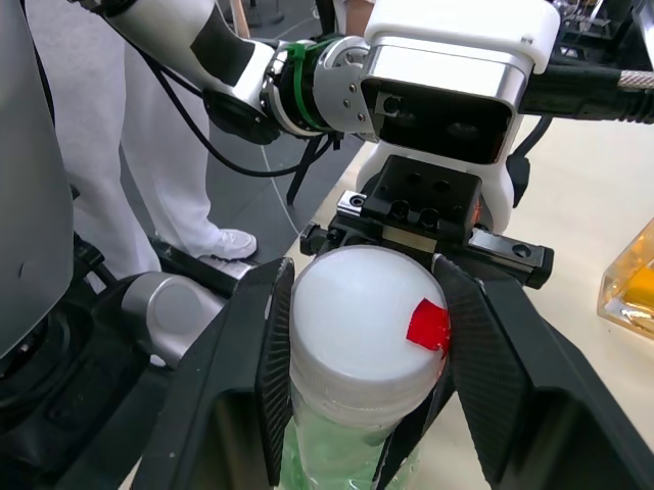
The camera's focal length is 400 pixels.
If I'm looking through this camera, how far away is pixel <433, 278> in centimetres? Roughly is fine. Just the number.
10

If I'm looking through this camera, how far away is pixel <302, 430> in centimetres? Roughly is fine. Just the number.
11

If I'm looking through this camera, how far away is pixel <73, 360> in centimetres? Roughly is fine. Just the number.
40

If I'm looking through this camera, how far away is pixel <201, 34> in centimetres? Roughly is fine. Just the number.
27

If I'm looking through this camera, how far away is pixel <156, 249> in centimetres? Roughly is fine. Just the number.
110

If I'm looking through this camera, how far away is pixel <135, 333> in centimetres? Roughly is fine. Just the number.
45

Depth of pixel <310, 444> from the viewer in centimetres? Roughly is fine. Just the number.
11

